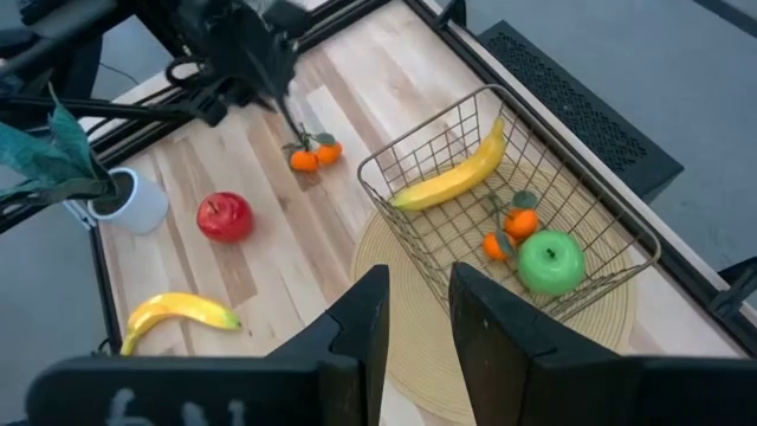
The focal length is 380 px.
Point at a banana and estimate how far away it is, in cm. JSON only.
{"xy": [429, 193], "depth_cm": 54.8}
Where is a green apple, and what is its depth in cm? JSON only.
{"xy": [550, 255], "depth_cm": 45.0}
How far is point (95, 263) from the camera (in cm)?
67.7
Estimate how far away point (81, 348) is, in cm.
160.1
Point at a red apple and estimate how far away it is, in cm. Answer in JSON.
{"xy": [225, 212], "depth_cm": 58.0}
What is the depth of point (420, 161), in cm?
61.9
